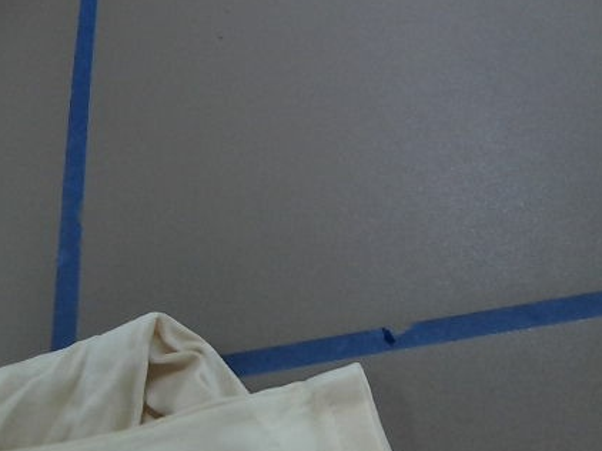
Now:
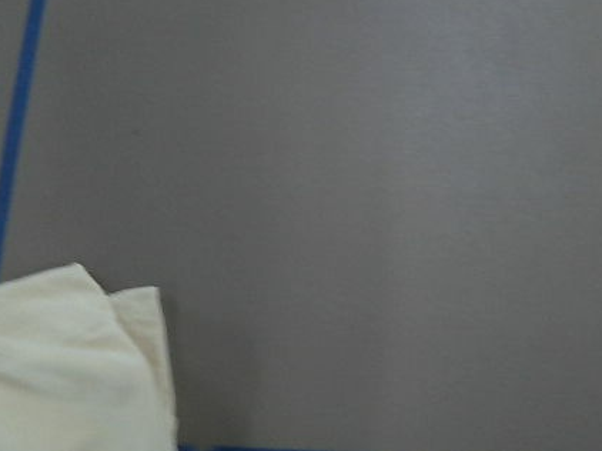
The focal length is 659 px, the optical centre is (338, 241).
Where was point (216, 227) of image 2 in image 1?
[337, 98]
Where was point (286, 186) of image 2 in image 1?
[406, 47]
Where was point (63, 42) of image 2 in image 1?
out of view
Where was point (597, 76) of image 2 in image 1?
out of view
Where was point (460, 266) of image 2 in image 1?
out of view
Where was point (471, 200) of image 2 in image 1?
out of view
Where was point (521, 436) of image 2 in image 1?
out of view
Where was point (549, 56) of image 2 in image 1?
out of view
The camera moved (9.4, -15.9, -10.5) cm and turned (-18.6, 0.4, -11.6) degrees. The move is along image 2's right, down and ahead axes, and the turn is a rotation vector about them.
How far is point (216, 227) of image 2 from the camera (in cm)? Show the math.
Same point in image 1: (337, 98)
Lens distortion: small
With the camera's turn undone = (337, 98) rotated by (18.6, -0.4, 11.6) degrees = (388, -148)
Disparity in y = -148 − 227 = -375 px
Pixels from centre = -148 − 241 = -389 px
Depth = (focal length × move down − pixels from centre × move ahead) / disparity = (659 × (-15.9) − (-389) × (-10.5)) / (-375) = (-10478.1 − 4084.5) / (-375) = -14562.6 / (-375) = 38.8 cm
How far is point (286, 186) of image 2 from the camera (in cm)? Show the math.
Same point in image 1: (406, 47)
Lens distortion: small
With the camera's turn undone = (406, 47) rotated by (18.6, -0.4, 11.6) degrees = (480, -197)
Disparity in y = -197 − 186 = -383 px
Pixels from centre = -197 − 241 = -438 px
Depth = (focal length × move down − pixels from centre × move ahead) / disparity = (659 × (-15.9) − (-438) × (-10.5)) / (-383) = (-10478.1 − 4599) / (-383) = -15077.1 / (-383) = 39.4 cm
